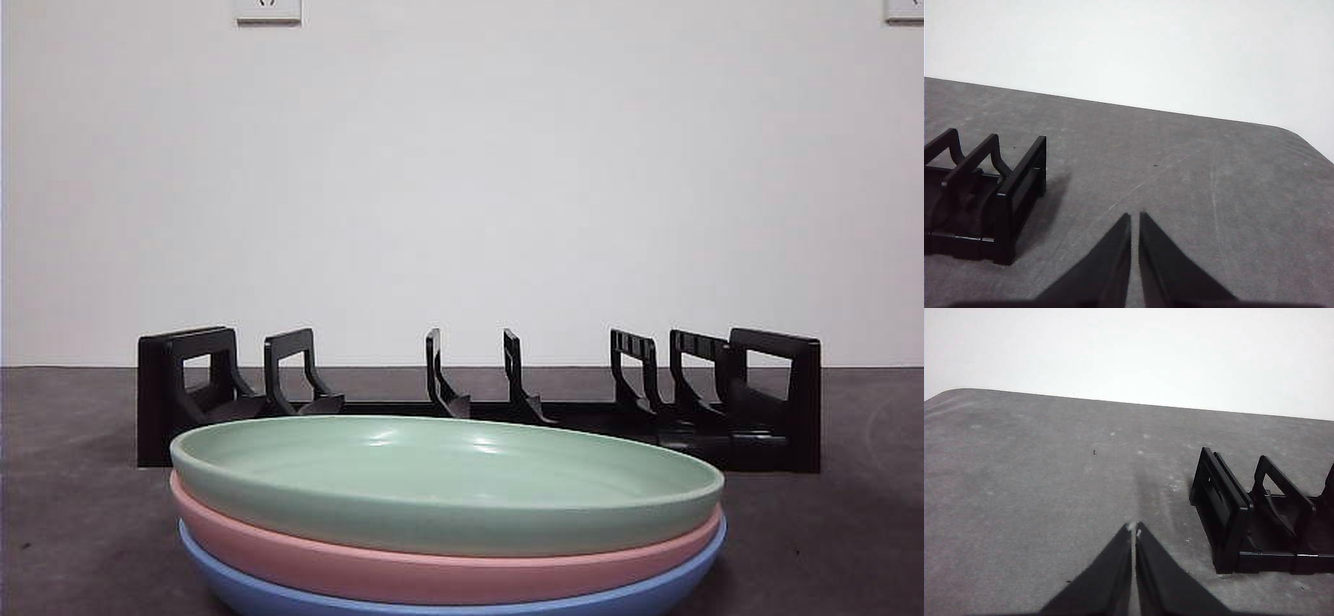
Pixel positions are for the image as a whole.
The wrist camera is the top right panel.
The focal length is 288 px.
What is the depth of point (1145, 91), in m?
0.72
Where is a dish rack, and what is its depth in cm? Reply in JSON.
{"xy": [1007, 199], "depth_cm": 23.5}
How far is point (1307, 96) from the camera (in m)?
0.71
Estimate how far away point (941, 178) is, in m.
0.34
